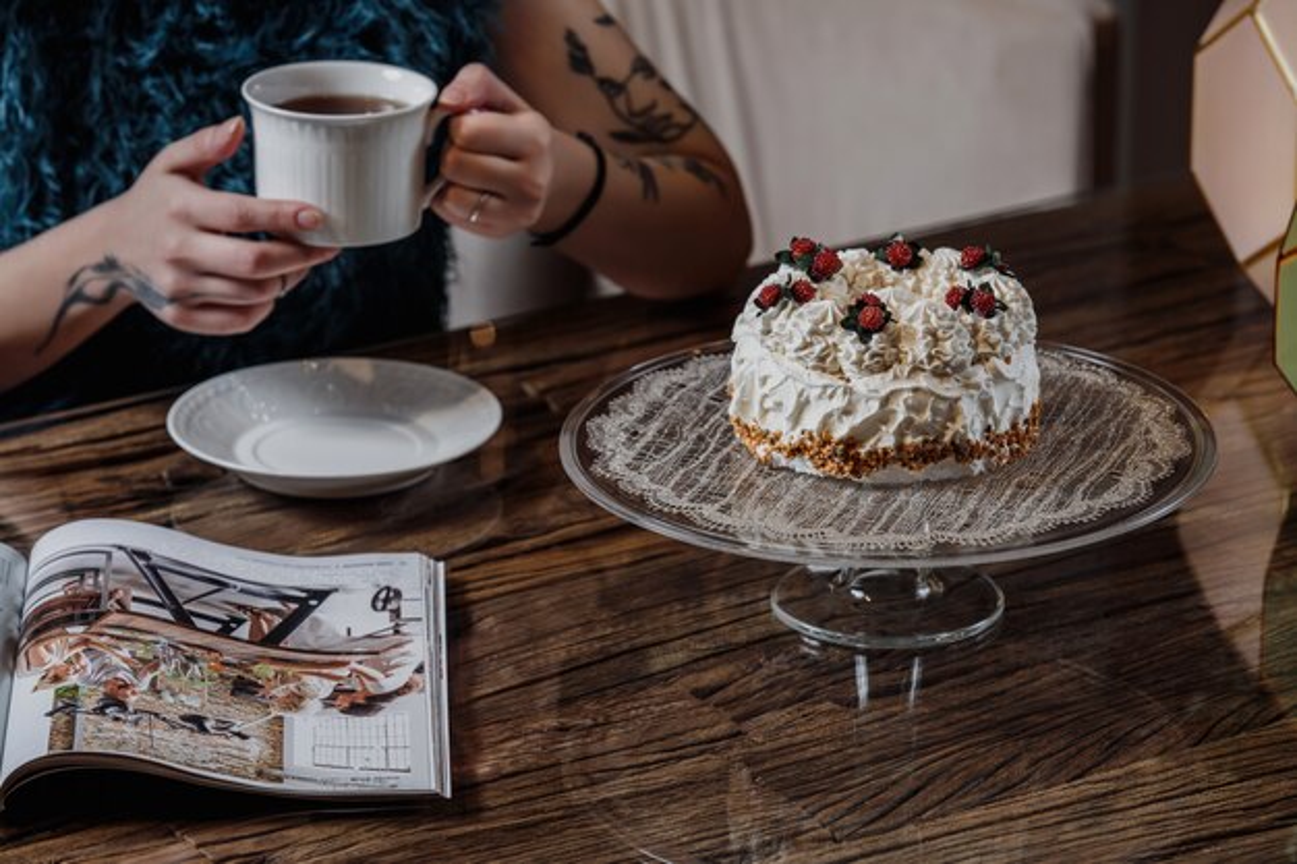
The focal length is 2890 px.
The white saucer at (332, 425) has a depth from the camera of 143 cm.
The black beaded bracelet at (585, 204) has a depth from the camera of 164 cm.
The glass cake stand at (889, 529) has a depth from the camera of 118 cm.
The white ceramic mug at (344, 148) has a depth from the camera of 132 cm.
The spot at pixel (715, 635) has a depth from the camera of 126 cm.
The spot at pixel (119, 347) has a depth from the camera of 163 cm.
